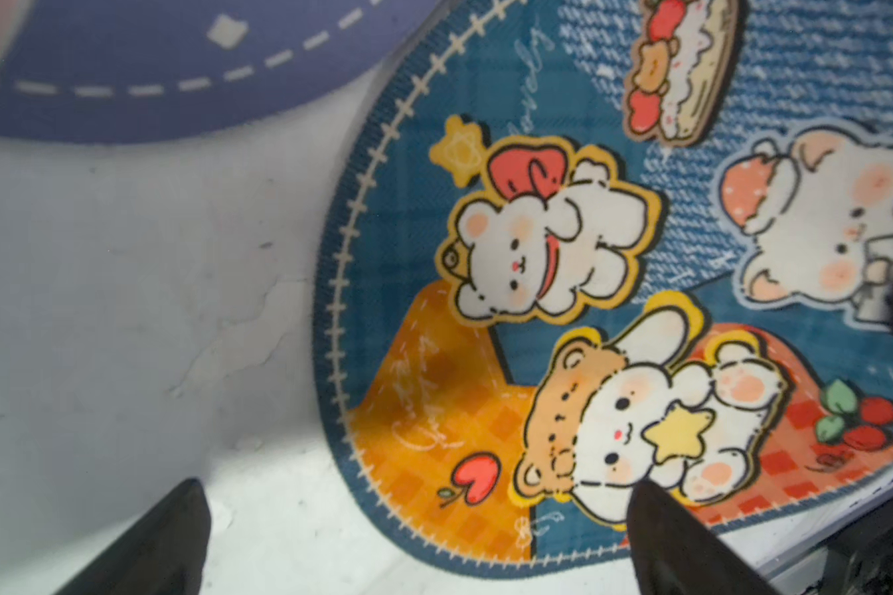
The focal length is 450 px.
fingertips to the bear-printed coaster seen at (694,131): 0.102 metres
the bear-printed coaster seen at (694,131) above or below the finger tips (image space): above
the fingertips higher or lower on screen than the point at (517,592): higher
